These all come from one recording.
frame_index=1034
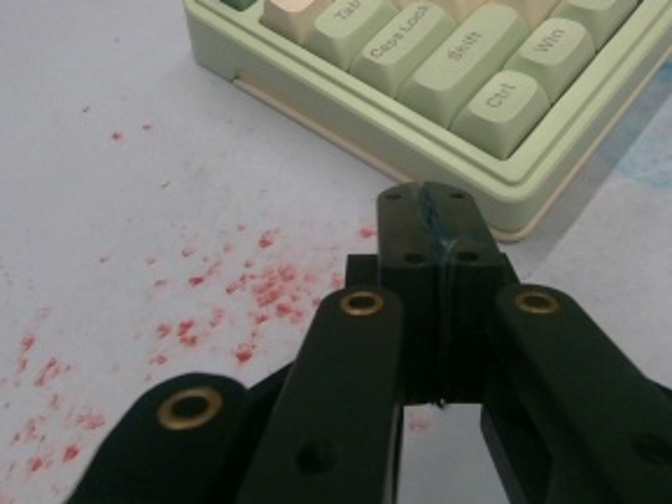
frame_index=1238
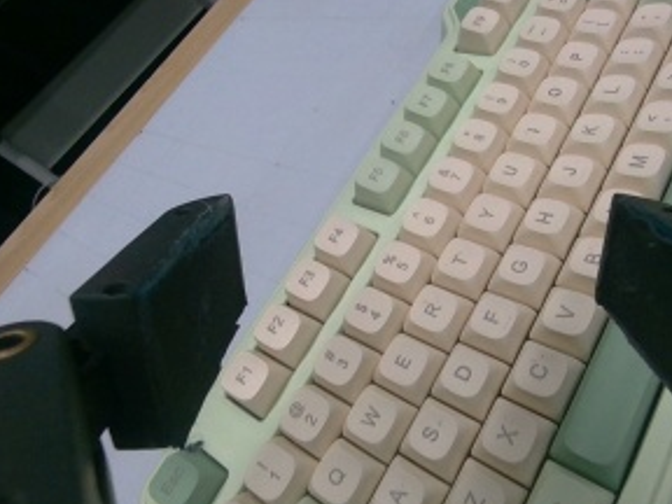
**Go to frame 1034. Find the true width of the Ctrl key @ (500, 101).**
~1.6 cm.

